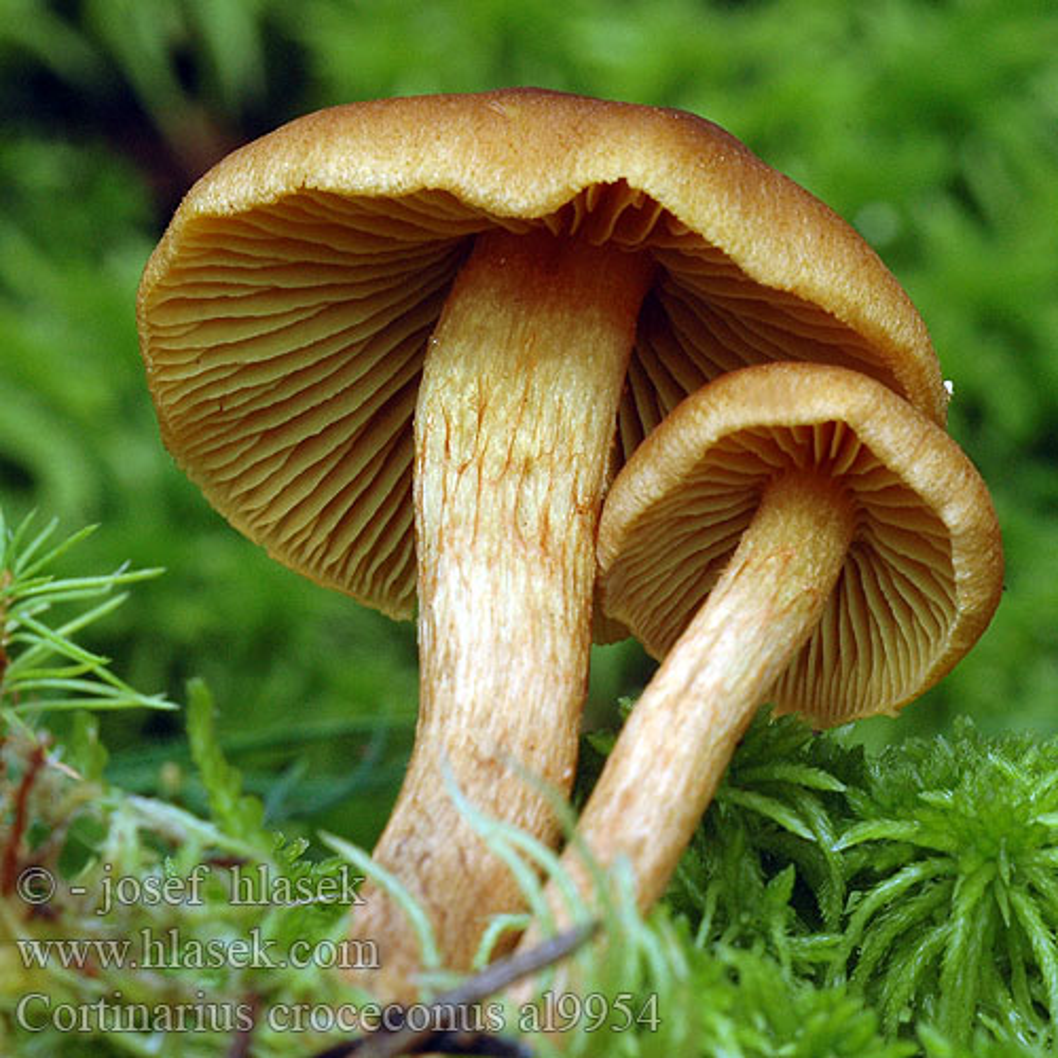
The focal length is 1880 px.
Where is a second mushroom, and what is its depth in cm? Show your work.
Location: (779, 585)
Opposite edges: (576, 872), (906, 403)
Span in the image = sqrt((906 - 576)^2 + (872 - 403)^2) = 573 px
True span: about 3.1 cm
Depth = focal length * true span / span in the image = 1880 * 3.1 / 573 = 10.2 cm
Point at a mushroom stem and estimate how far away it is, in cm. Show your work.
Location: (500, 570)
Opposite edges: (405, 995), (557, 240)
Span in the image = sqrt((557 - 405)^2 + (995 - 240)^2) = 770 px
True span: about 4.3 cm
Depth = focal length * true span / span in the image = 1880 * 4.3 / 770 = 10.5 cm
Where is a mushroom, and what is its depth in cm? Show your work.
Location: (481, 394)
Opposite edges: (354, 927), (582, 102)
Span in the image = sqrt((582 - 354)^2 + (927 - 102)^2) = 856 px
True span: about 4.9 cm
Depth = focal length * true span / span in the image = 1880 * 4.9 / 856 = 10.8 cm
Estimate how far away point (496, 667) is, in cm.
10.1
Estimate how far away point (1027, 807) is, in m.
0.101
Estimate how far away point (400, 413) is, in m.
0.127
